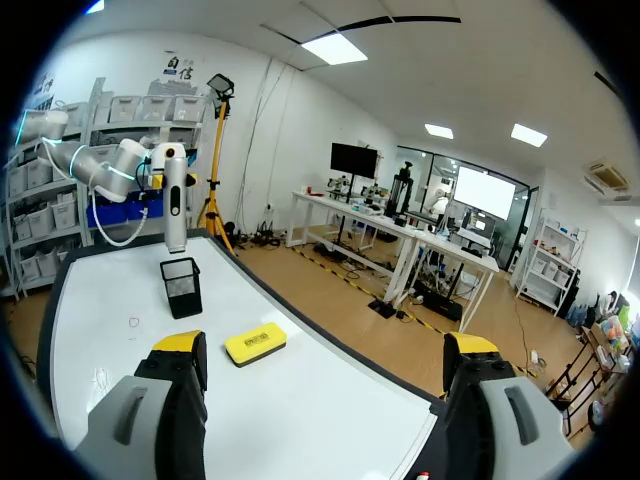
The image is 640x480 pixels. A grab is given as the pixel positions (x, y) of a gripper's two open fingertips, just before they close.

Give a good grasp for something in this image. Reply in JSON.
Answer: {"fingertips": [[161, 285], [200, 277]]}

